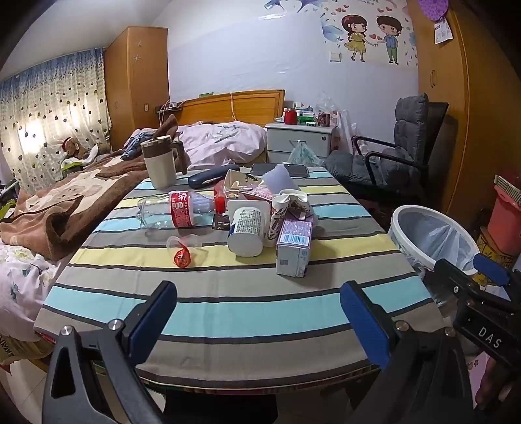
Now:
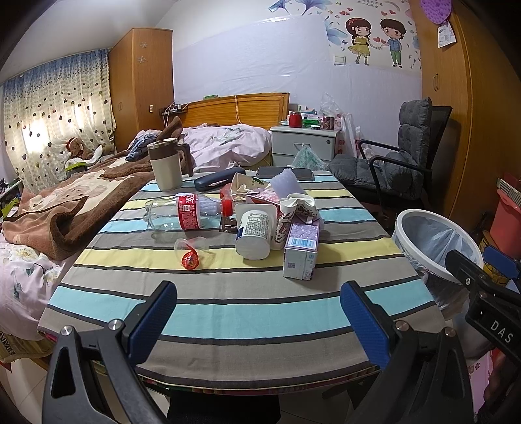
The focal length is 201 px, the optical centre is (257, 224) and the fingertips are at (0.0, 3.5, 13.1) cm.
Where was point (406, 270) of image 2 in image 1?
[403, 267]
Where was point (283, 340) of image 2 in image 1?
[276, 339]
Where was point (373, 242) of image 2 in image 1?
[369, 238]
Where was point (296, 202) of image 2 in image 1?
[288, 198]
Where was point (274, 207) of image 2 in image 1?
[267, 204]
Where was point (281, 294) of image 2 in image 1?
[275, 291]
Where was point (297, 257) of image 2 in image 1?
[290, 253]
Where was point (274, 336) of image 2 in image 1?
[268, 334]
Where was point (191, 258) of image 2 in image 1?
[183, 256]
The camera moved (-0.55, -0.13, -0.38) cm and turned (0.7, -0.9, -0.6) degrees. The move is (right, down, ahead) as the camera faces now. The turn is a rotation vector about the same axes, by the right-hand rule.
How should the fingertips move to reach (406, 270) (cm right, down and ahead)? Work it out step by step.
In image 1: (403, 267)
Lens distortion: too large to triangulate
Depth by eye ≈ 23.0 cm
Right of the camera ≈ 22.0 cm
Down from the camera ≈ 6.8 cm
From the fingertips = (right, down, depth) - fingertips = (22.0, 6.8, 23.0) - (0.0, 3.5, 13.1) = (22.0, 3.3, 9.9) cm
Between the fingers? no
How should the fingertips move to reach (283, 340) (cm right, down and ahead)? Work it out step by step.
In image 1: (276, 339)
Lens distortion: too large to triangulate
Depth by eye ≈ 17.1 cm
Right of the camera ≈ 2.5 cm
Down from the camera ≈ 11.3 cm
From the fingertips = (right, down, depth) - fingertips = (2.5, 11.3, 17.1) - (0.0, 3.5, 13.1) = (2.5, 7.8, 4.0) cm
Between the fingers? no
